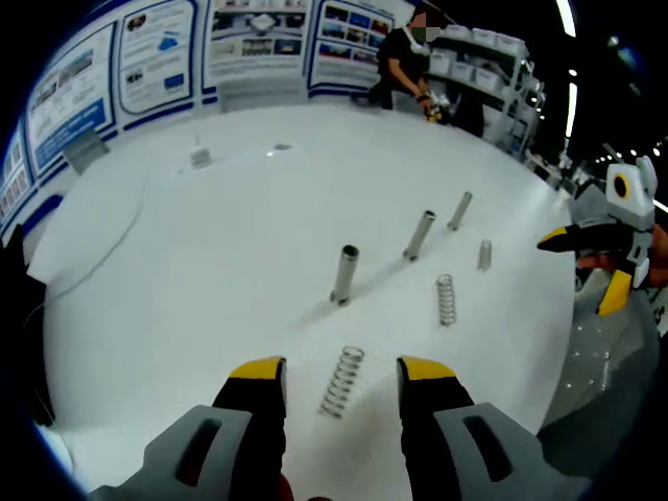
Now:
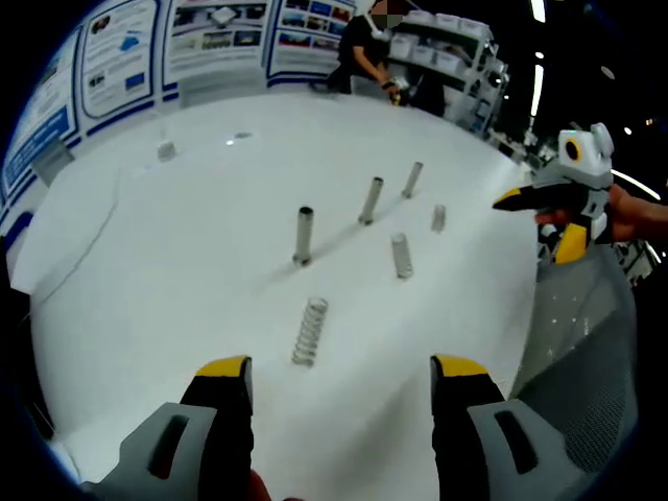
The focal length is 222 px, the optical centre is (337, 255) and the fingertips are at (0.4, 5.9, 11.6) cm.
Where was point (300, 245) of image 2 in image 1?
[339, 284]
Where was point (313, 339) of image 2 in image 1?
[344, 391]
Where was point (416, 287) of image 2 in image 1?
[458, 335]
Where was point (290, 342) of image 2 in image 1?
[319, 392]
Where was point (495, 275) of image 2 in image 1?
[533, 320]
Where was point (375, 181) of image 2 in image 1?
[425, 215]
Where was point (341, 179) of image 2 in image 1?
[385, 205]
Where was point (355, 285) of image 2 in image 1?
[395, 331]
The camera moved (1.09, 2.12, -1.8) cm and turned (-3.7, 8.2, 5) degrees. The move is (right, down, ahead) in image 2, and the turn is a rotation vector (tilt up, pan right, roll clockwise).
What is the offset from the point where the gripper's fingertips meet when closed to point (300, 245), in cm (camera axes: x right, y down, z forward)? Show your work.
In image 1: (339, 284)
Lens distortion: small
Without the rotation = (339, 284) rotated by (3.7, -8.2, -5) degrees = (309, 271)
Disparity in y = 271 - 245 = 26 px
Pixels from centre = 271 - 255 = 16 px
Depth = (focal length · move down - pixels from centre · move ahead) / disparity = (222 · 2.12 - 16 · (-1.8)) / 26 = (470.64 - (-28.8)) / 26 = 499.44 / 26 = 19.2 cm
Right of the camera = (x - centre x) · depth / focal length = (300 - 337) · 19.2 / 222 = -3.2 cm
Down from the camera = (y - centre y) · depth / focal length = (245 - 255) · 19.2 / 222 = -0.9 cm
From the fingertips = (right, down, depth) - fingertips = (-3.2, -0.9, 19.2) - (0.4, 5.9, 11.6) = (-3.6, -6.8, 7.6) cm
Would the fingertips close on that exact spot? no
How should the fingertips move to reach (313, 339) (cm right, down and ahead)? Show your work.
In image 1: (344, 391)
Lens distortion: too large to triangulate
Estimated depth ≈ 15.8 cm
Right of the camera ≈ -1.8 cm
Down from the camera ≈ 6.3 cm
From the fingertips = (right, down, depth) - fingertips = (-1.8, 6.3, 15.8) - (0.4, 5.9, 11.6) = (-2.2, 0.4, 4.2) cm
Would the fingertips close on that exact spot? no
